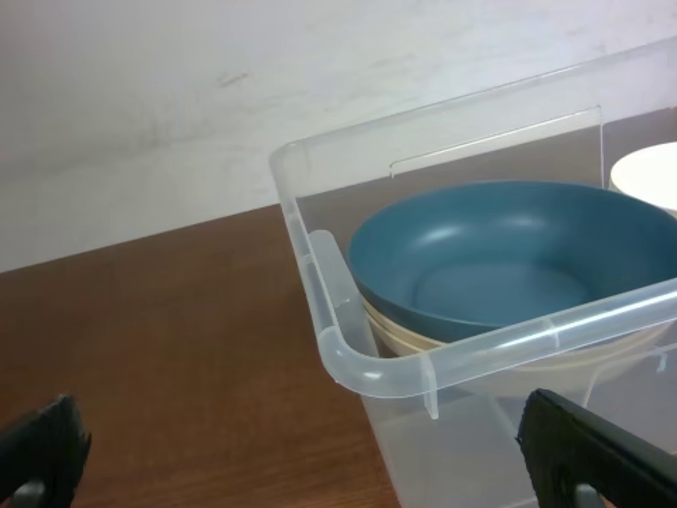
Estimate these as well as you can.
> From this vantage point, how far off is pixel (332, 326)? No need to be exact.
172 millimetres
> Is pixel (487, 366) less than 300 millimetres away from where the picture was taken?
yes
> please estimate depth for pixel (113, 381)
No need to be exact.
374 millimetres
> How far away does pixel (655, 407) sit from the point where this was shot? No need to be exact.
243 millimetres
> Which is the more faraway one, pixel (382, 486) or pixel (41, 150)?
pixel (41, 150)
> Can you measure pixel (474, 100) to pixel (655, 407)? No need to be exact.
255 millimetres
